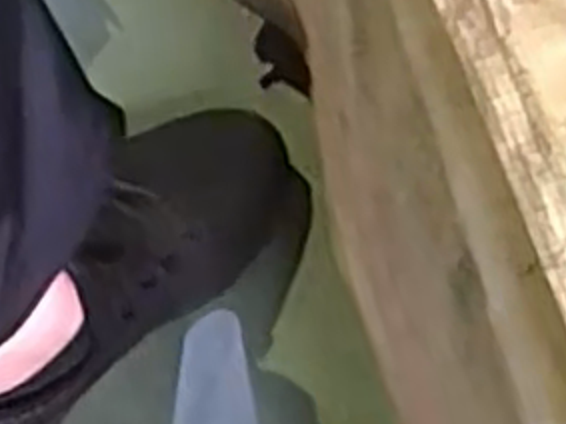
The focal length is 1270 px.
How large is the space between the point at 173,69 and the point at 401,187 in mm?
328

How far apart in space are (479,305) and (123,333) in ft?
0.779

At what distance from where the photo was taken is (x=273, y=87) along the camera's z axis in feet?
2.395

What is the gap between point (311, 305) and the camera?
675 millimetres

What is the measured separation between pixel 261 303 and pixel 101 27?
0.179 meters

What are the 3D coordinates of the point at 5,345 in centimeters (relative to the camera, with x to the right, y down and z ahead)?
(-11.9, 5.7, 54.5)

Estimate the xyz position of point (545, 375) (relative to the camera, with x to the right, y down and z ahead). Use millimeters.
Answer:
(78, 48, 382)

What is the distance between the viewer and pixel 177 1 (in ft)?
2.614

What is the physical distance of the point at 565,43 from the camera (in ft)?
1.252

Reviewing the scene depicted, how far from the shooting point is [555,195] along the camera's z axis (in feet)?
1.204

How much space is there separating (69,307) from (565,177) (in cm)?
26.3

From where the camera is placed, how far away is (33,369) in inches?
22.37

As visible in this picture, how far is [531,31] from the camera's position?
15.06 inches

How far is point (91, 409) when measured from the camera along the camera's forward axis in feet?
2.136

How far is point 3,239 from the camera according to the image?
48.5 centimetres

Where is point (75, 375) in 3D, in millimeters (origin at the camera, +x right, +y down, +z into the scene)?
(-96, 75, 590)
